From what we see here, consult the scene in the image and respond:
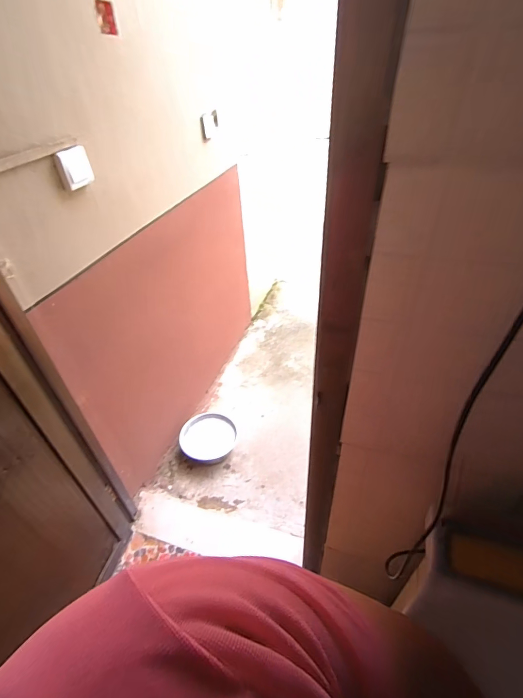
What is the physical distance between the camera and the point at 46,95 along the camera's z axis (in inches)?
33.14

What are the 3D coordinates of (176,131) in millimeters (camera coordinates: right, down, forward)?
(-317, -813, 1356)

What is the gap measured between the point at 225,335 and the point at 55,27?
1.509 meters

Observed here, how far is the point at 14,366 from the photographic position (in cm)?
82.2

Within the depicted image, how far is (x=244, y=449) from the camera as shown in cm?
174.2

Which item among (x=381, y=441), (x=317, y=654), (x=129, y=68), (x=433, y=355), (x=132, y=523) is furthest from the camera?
(x=132, y=523)

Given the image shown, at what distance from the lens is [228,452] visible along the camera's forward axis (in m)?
1.680

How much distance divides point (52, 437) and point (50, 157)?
70.9 centimetres

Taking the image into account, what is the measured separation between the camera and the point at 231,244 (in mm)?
2002

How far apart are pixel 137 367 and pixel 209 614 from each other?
1.350 m

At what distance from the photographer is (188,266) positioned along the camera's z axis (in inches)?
65.55

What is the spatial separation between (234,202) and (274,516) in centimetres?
153.6

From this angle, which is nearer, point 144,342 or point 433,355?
point 433,355

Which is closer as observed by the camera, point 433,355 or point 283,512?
point 433,355

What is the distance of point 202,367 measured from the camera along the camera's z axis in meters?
1.905

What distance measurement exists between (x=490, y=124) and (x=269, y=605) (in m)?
0.393

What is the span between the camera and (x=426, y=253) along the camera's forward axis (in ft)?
1.296

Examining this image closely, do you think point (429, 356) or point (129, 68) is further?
point (129, 68)

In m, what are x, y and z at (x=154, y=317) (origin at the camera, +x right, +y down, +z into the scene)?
(-0.446, -0.130, 1.504)

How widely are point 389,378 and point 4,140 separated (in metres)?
0.922

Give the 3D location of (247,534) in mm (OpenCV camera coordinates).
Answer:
(-51, 687, 1344)

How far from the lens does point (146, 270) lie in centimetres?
141.5

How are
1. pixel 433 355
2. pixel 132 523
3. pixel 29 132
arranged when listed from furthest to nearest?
pixel 132 523 → pixel 29 132 → pixel 433 355
